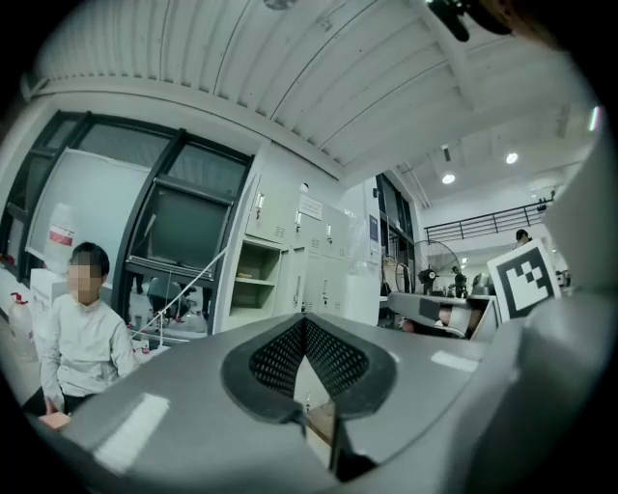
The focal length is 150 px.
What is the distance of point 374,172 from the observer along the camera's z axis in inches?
66.70

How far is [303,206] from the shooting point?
1043 millimetres

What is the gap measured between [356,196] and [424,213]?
5707 mm

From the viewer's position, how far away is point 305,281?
0.961 meters

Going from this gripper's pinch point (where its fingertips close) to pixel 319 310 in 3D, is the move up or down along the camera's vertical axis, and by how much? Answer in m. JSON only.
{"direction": "down", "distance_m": 0.406}

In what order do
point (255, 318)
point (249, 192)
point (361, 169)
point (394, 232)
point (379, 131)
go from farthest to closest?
point (394, 232), point (361, 169), point (379, 131), point (249, 192), point (255, 318)

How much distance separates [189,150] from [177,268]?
1388 millimetres

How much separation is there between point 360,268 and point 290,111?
2266 mm

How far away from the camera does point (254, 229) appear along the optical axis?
0.792m

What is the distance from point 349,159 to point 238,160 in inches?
60.09

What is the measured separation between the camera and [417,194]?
16.898 feet

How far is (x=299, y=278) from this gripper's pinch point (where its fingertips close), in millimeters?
583

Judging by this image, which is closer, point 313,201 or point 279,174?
point 313,201

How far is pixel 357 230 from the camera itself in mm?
2206

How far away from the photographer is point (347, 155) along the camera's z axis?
183.3 cm

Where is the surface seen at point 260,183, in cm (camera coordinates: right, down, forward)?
(-29.8, -39.2, 84.7)

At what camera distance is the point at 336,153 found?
182.8cm

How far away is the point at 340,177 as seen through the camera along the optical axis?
2.020 meters

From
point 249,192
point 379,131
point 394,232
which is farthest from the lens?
point 394,232

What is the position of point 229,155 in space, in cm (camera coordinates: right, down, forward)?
(-96.9, -112.0, 150.3)

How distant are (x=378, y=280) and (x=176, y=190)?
2.252 m

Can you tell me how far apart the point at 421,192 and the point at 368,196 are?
440.1 cm

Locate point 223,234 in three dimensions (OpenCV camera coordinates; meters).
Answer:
(-0.819, -0.110, 1.300)

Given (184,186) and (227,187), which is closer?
(184,186)

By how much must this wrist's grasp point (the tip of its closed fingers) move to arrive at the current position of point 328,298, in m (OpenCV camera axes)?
(0.151, 0.345, 0.950)

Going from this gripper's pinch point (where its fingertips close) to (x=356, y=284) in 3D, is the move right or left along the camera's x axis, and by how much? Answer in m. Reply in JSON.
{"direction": "right", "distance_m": 0.410}

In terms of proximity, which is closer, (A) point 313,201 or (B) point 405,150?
(A) point 313,201
